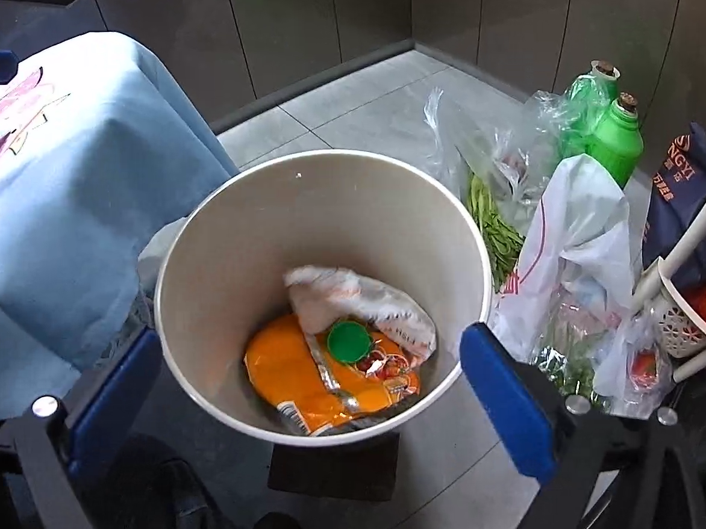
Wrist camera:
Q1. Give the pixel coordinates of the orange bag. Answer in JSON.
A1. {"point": [306, 376]}

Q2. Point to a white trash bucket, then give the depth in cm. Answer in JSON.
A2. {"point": [203, 243], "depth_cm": 25}

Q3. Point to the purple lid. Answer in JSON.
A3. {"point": null}

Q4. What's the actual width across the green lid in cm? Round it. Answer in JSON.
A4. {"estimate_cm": 4}

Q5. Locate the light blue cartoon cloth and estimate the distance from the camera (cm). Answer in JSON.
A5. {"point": [29, 212], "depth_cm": 13}

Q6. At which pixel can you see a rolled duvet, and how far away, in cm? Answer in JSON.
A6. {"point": null, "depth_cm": null}

